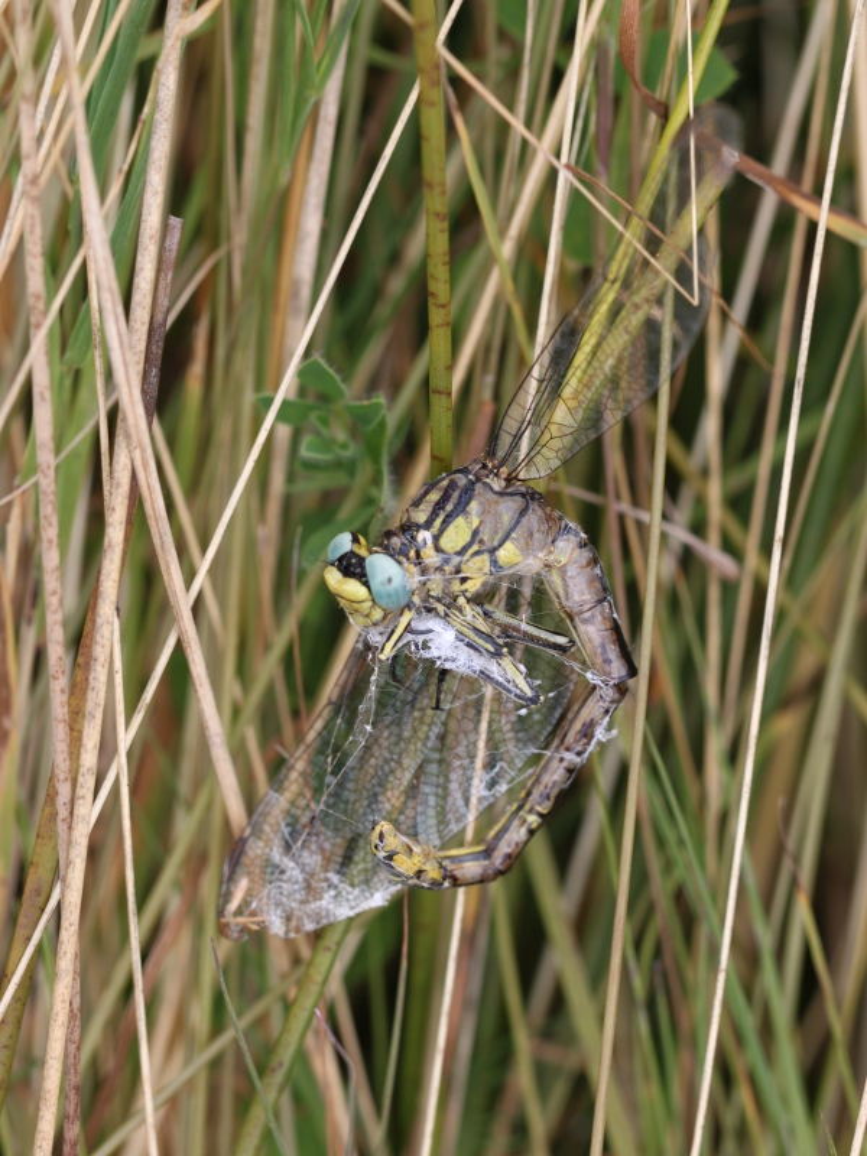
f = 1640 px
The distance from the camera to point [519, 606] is one hundred thirty millimetres.
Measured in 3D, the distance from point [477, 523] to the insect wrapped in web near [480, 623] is seven millimetres.
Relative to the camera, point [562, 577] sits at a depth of one hundred twenty-seven millimetres.
